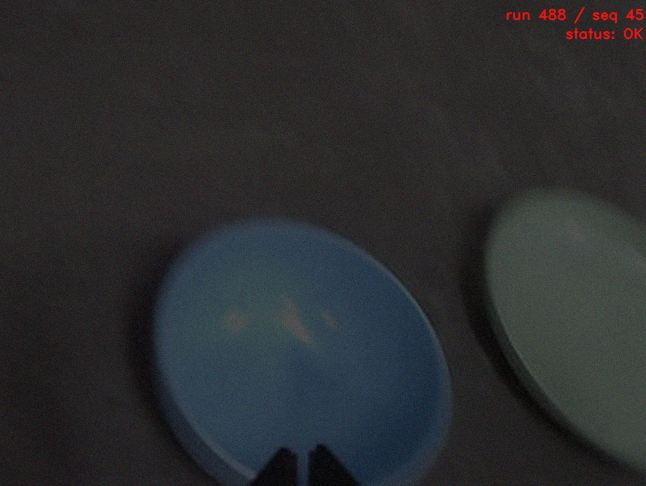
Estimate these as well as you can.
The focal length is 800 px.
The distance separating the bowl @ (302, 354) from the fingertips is 275mm.
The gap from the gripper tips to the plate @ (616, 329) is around 447mm.
